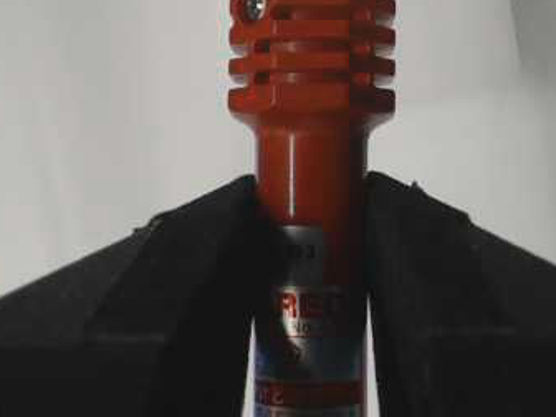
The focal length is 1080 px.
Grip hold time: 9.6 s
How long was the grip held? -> 9.6 s
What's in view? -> Orange-red ribbed cylindrical object, black gripper fingers, pale background
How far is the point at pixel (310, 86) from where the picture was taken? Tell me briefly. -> That's 14.5 centimetres.
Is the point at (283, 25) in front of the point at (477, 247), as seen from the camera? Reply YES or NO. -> NO
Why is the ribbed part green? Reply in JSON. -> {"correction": "The ribbed part is not green; it is orange-red."}
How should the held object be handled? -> Grip it firmly but gently around its smooth section so it doesn't slip or get scratched.
